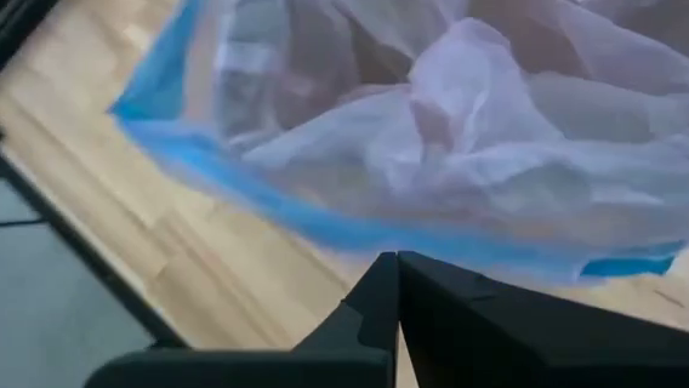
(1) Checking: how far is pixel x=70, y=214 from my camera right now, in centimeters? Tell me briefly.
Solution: From where the picture was taken, pixel x=70, y=214 is about 41.7 cm away.
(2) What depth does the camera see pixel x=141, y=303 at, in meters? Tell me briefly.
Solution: Pixel x=141, y=303 lies at roughly 0.386 m from the camera.
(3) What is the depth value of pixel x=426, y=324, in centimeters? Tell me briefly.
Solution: In camera coordinates, pixel x=426, y=324 has a depth of 6.5 cm.
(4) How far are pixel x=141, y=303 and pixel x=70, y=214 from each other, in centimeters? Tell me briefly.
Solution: The 3D distance between pixel x=141, y=303 and pixel x=70, y=214 comes to 12.7 cm.
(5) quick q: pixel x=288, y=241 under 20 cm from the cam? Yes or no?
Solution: no
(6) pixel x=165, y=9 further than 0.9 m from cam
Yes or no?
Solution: no
